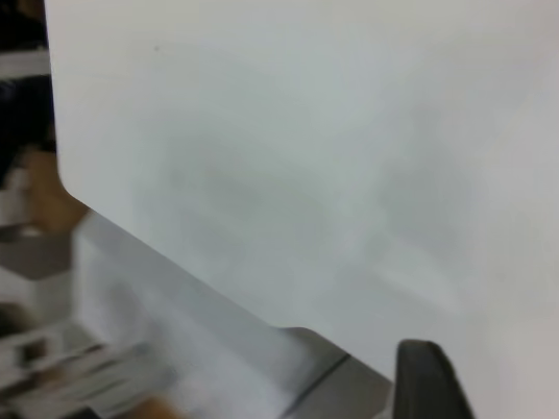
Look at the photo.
The 3D distance between the surface at column 450, row 119 and the surface at column 385, row 199 comes to 81 millimeters.
The 3D distance between the surface at column 141, row 155 and the surface at column 535, row 51 comes to 430 millimeters.
The 3D distance between the surface at column 96, row 316 and the surface at column 290, row 321 comes to 957 millimeters.
In camera coordinates, the surface at column 535, row 51 has a depth of 371 millimeters.
Measured from the camera, the farther of the surface at column 141, row 155 and the surface at column 290, row 321 is the surface at column 141, row 155.
